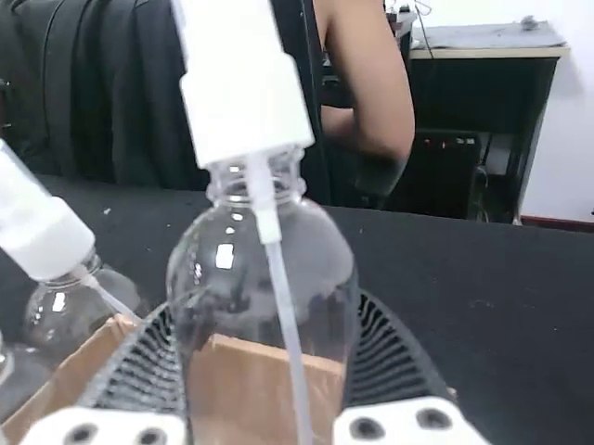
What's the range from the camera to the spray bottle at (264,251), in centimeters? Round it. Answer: Around 9 cm.
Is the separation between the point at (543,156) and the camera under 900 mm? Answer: No.
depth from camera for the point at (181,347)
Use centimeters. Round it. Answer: Around 10 cm.
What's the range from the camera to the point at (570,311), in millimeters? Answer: Around 235 mm.
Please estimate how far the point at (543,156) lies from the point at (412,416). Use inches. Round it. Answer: Around 64 in.
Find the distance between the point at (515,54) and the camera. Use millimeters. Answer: Around 1193 mm.
